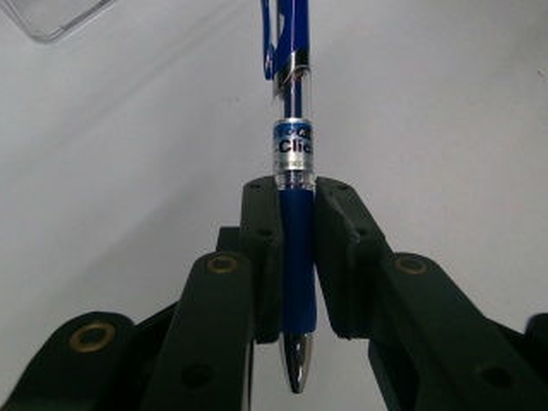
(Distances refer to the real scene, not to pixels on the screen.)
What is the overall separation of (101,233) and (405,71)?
0.166m

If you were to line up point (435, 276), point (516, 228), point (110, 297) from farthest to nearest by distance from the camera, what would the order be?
point (516, 228) > point (110, 297) > point (435, 276)

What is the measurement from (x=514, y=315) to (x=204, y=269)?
0.562ft

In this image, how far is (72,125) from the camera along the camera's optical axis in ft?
0.521

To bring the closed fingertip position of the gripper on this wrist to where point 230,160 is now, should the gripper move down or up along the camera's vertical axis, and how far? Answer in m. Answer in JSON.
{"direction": "up", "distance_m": 0.022}

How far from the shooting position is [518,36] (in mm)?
210

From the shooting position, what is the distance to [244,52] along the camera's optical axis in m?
0.179

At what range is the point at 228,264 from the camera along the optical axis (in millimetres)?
72

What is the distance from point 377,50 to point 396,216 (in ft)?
0.286

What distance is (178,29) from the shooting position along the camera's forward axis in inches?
6.92

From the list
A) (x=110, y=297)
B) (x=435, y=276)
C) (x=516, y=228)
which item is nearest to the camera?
(x=435, y=276)

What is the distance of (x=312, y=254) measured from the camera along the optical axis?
0.321ft

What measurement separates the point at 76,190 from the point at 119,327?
113mm

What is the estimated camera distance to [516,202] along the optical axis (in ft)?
0.619

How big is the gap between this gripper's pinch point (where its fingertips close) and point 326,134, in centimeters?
7.7

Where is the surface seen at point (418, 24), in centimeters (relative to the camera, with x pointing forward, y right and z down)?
(20.0, 7.8, -9.7)

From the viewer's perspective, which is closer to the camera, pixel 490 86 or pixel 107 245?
pixel 107 245

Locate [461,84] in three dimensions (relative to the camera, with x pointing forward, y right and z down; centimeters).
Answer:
(19.7, 10.0, -6.4)

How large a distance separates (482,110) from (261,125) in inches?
4.68

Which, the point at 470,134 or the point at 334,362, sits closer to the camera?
the point at 334,362

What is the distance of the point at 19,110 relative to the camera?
6.15 inches

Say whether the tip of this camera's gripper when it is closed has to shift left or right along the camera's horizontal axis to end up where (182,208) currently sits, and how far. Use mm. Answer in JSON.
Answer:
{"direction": "left", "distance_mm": 48}

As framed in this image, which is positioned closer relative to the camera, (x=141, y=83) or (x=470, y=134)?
(x=141, y=83)

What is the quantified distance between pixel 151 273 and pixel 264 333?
0.088m

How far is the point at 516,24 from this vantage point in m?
0.212

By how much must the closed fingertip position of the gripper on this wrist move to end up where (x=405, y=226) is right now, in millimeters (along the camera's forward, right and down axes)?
(64, 53, 8)

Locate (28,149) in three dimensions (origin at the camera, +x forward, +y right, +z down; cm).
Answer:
(15.4, -10.3, -2.3)
